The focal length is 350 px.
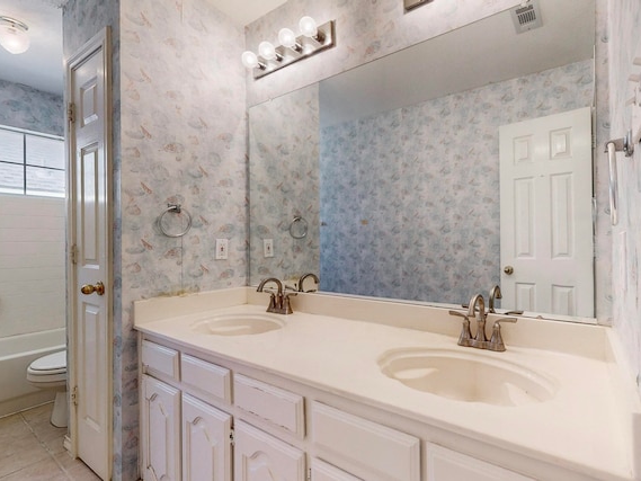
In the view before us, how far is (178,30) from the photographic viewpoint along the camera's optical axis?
177 centimetres

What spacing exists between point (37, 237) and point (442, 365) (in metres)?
3.33

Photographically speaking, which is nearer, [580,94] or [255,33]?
[580,94]

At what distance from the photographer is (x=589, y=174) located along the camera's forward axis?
3.68 feet

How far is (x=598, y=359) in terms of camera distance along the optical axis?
3.46 ft

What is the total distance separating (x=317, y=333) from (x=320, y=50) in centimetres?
139

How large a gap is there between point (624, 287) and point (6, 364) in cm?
328

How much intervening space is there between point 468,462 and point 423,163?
3.58 ft

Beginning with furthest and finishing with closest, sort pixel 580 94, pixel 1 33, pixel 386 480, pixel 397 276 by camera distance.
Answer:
pixel 1 33, pixel 397 276, pixel 580 94, pixel 386 480

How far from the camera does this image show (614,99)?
973 mm

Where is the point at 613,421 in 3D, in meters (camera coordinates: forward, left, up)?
(0.70, -0.58, -0.36)

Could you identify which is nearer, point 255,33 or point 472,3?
point 472,3

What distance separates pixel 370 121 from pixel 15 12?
216 cm

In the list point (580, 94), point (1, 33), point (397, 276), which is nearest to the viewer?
point (580, 94)

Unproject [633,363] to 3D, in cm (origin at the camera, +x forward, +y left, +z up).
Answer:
(72, -64, -25)

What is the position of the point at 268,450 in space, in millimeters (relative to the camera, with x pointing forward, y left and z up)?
(1066, 158, -637)

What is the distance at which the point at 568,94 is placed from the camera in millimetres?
1161

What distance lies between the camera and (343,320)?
5.30 ft

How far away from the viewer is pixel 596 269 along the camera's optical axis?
112 cm

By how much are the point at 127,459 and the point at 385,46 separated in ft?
7.24

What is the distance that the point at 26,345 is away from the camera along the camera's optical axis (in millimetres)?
2856

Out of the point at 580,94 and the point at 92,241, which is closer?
the point at 580,94

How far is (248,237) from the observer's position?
2124 millimetres
